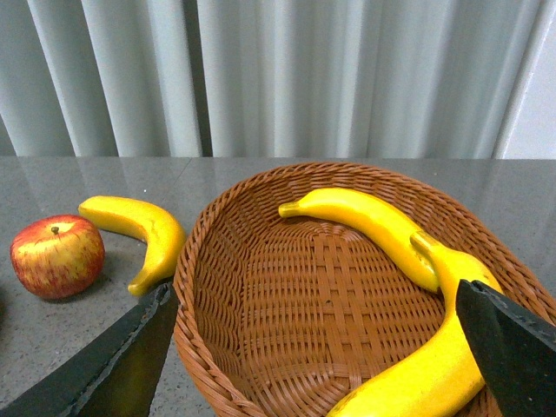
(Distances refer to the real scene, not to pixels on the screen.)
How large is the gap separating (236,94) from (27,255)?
1.377 feet

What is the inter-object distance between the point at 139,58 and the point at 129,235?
0.346m

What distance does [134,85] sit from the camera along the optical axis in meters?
0.596

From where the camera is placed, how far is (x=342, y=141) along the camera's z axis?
63.9cm

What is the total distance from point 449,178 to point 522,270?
0.341 metres

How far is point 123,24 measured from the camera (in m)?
0.544

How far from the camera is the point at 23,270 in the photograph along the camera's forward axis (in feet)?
0.936

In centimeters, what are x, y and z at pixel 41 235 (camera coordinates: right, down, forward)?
(-20.5, 2.0, 29.6)

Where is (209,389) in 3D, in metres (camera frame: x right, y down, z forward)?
(-0.033, 0.085, 0.164)

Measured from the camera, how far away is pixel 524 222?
1.434ft

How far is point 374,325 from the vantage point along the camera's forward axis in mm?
276

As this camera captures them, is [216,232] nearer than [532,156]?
Yes

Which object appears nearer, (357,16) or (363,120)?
(357,16)

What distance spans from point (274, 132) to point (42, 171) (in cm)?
40.2

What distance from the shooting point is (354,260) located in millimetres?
347

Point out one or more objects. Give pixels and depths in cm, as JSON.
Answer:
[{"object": "table apple", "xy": [56, 257], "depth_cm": 29.0}]

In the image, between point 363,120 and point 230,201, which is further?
point 363,120

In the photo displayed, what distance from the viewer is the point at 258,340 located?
0.858 ft
